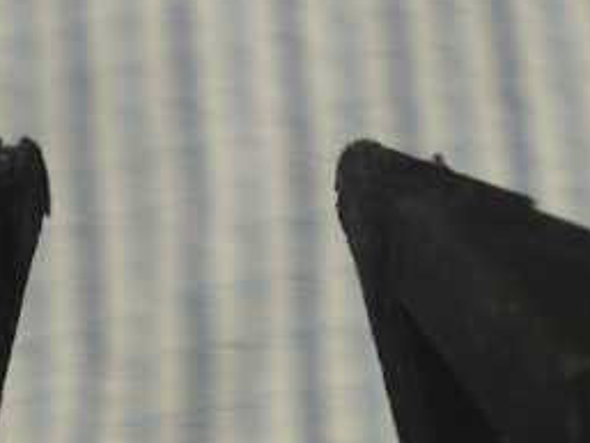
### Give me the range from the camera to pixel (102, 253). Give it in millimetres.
Roughly 348mm from the viewpoint.

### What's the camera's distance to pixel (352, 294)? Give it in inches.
Depth: 13.6in.

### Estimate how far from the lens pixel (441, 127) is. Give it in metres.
About 0.360m.

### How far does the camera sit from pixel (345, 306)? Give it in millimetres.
Looks like 344mm.

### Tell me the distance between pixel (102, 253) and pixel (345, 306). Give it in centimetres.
Somewhere around 5.8cm.

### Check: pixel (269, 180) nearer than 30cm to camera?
No

